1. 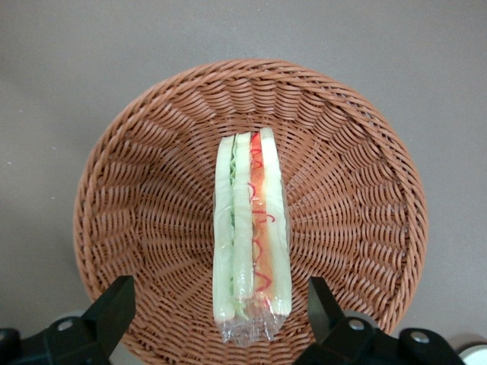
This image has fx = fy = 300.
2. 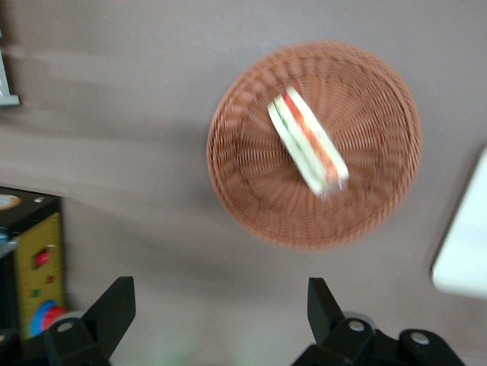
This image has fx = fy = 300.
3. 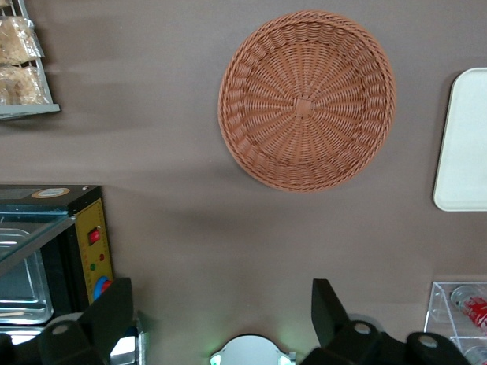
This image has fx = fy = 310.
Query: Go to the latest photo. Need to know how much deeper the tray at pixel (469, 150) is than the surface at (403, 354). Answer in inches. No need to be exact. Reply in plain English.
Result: Depth difference is 19 inches.
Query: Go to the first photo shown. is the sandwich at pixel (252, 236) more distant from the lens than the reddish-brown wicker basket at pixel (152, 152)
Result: No.
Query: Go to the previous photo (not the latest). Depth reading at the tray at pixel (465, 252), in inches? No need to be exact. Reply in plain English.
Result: Roughly 20 inches.
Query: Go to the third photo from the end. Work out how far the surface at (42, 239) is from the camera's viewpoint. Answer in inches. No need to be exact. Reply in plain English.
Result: 12 inches from the camera.
